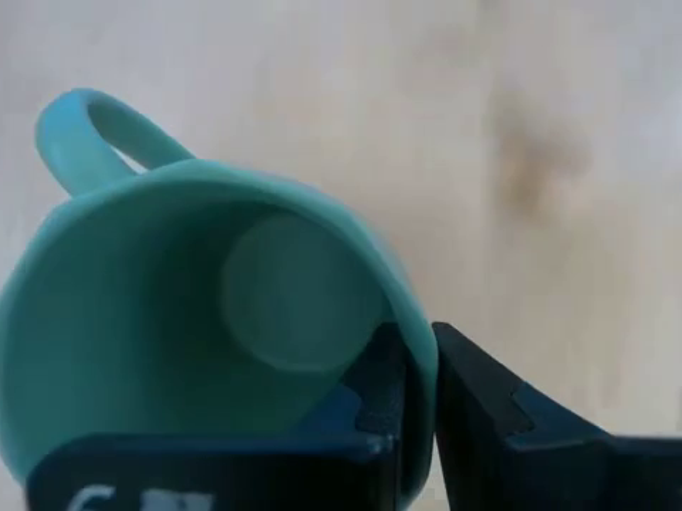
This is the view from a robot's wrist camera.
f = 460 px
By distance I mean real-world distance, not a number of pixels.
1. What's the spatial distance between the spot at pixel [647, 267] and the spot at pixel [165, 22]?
It comes to 236 mm.
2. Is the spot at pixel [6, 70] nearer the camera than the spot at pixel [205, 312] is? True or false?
false
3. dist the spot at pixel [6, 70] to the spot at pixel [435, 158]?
About 176 mm.
